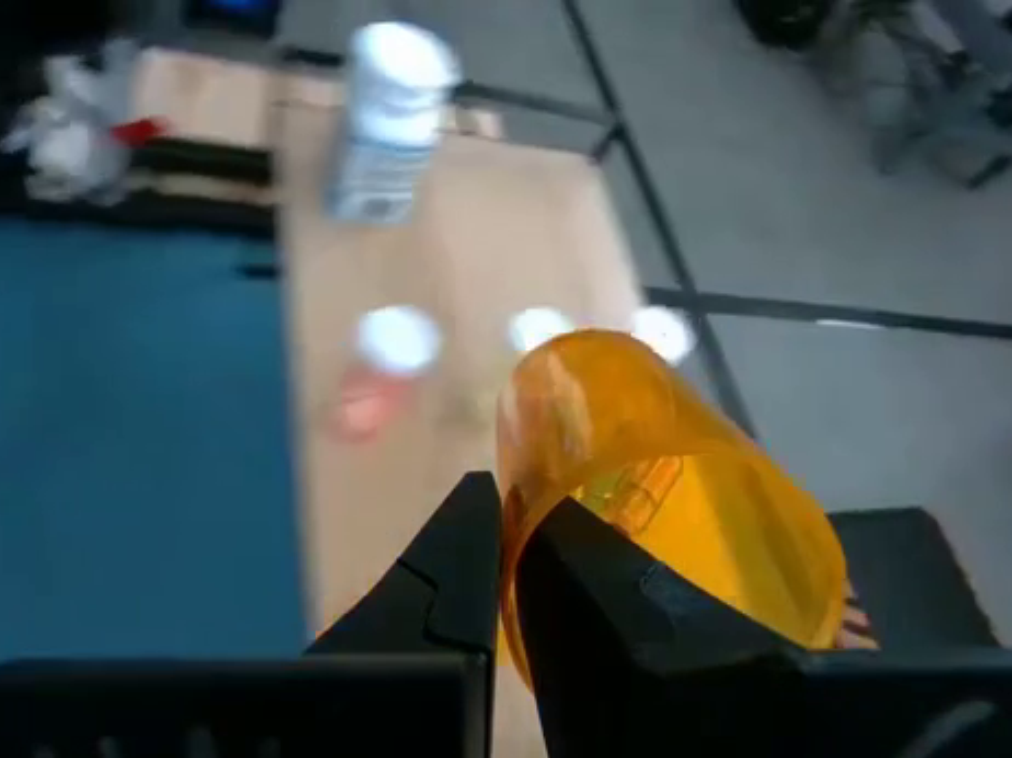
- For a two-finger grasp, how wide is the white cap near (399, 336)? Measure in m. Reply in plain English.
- 0.029 m
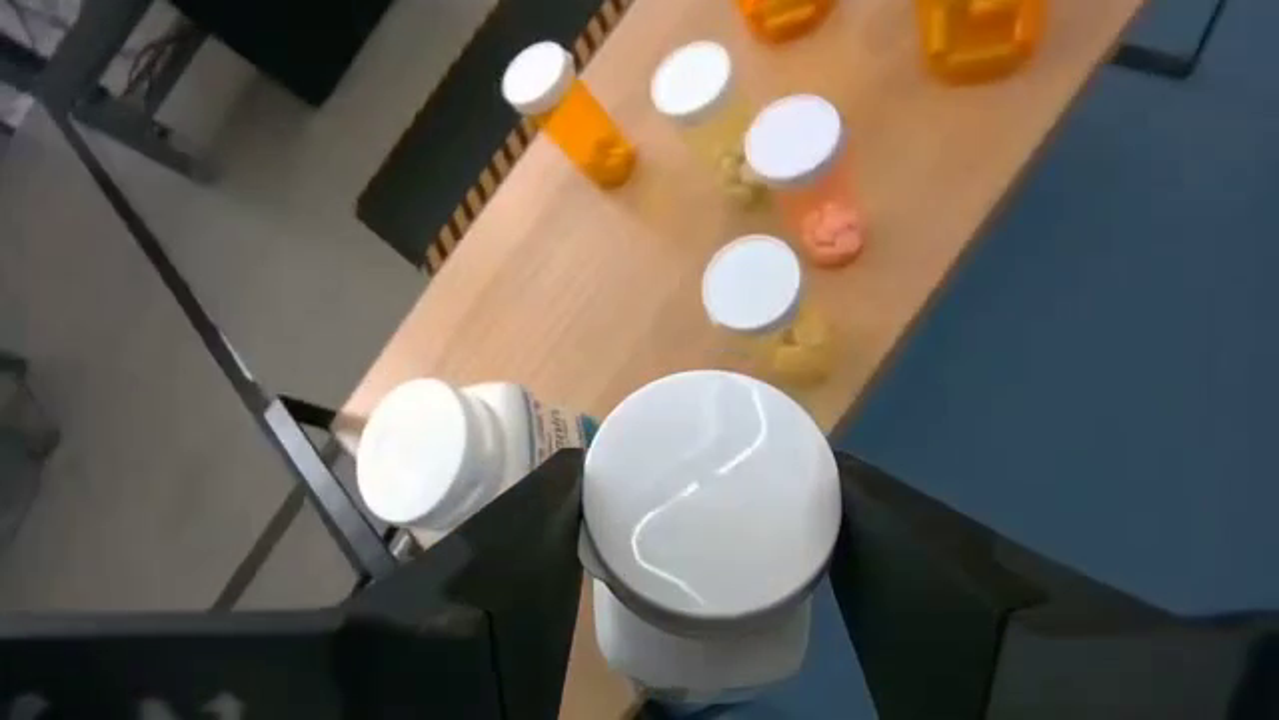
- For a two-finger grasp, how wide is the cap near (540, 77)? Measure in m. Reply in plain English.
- 0.027 m
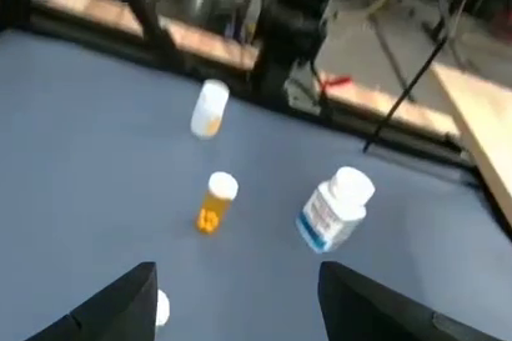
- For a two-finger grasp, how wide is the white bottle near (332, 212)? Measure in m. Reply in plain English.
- 0.056 m
